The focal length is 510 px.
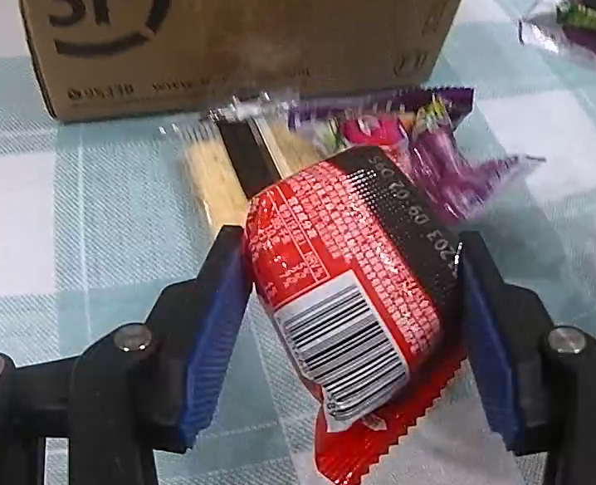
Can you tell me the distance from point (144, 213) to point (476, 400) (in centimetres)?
18.6

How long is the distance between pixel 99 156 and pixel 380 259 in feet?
0.699

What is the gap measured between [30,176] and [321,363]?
222 mm

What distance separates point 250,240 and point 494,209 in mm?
210

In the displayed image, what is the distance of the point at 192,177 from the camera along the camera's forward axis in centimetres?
26.5

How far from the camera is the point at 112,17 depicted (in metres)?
0.214

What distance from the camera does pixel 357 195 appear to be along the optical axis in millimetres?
110

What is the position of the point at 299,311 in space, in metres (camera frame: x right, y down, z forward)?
(0.000, 0.014, 0.102)

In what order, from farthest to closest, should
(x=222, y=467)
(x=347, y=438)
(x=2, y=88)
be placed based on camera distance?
(x=2, y=88), (x=222, y=467), (x=347, y=438)

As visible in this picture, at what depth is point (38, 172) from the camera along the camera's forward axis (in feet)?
0.842

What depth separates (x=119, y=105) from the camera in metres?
0.269

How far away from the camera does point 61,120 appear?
0.270 meters

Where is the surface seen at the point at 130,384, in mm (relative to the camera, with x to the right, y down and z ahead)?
(-26, 23, 75)

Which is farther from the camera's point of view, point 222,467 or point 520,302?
point 222,467

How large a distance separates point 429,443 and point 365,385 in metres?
0.137

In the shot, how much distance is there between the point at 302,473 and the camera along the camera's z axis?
8.04 inches

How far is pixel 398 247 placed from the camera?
10.6 cm

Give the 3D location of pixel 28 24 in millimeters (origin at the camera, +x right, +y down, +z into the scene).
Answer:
(-132, -93, 203)

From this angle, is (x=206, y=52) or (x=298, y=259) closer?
(x=298, y=259)

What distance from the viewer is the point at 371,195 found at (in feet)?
0.360

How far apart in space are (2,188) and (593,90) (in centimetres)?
42.9

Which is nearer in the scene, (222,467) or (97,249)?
(222,467)

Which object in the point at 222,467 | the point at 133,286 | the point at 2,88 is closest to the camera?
the point at 222,467
